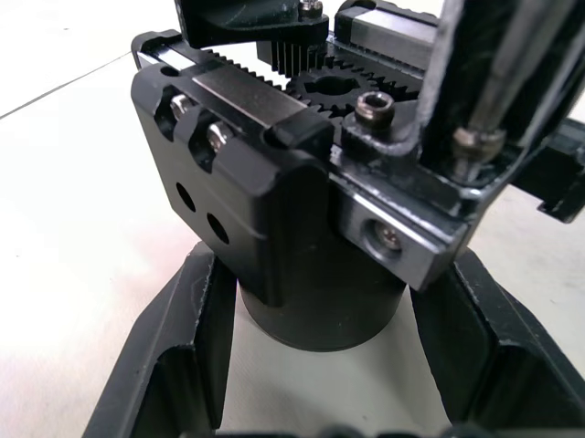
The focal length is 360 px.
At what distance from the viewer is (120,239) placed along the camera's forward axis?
0.114 meters

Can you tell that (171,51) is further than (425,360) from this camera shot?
No

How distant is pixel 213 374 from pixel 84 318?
53 millimetres

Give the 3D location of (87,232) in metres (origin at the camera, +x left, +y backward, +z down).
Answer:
(0.067, -0.117, 0.004)

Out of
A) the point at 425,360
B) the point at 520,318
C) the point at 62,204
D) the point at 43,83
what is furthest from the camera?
the point at 43,83

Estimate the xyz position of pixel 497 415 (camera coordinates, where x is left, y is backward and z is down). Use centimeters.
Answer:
(-3.5, -6.1, 3.4)

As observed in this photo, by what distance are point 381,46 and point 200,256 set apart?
55 mm

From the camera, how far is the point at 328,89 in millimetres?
68

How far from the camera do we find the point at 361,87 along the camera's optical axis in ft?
0.213

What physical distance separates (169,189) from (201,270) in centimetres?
1.6

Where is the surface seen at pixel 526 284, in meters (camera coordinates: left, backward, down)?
(-0.068, -0.104, 0.019)

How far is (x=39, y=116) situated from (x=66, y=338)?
12.6 cm

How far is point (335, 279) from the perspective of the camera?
0.220 ft

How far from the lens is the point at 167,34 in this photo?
6.9 centimetres

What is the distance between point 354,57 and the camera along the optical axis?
71 mm

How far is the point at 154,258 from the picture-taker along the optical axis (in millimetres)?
109

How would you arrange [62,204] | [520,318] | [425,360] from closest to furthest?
[520,318]
[425,360]
[62,204]

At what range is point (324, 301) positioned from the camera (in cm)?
7.4

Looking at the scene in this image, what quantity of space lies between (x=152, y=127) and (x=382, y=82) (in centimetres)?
4.2

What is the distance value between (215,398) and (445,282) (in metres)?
0.049

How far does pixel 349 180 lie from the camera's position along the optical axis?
2.18 inches

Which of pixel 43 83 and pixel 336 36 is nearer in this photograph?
pixel 336 36
